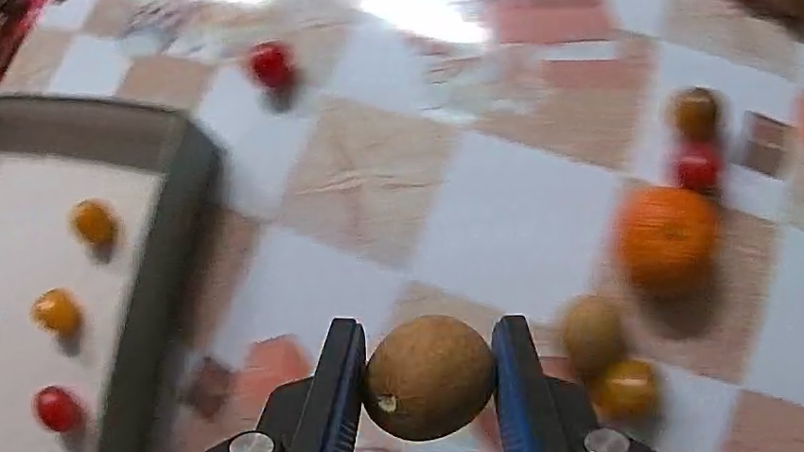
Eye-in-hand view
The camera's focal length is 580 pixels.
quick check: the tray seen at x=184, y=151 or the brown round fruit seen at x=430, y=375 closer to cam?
brown round fruit
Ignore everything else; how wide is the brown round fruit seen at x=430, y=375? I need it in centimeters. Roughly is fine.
3
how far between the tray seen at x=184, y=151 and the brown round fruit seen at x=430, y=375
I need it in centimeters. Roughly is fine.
17
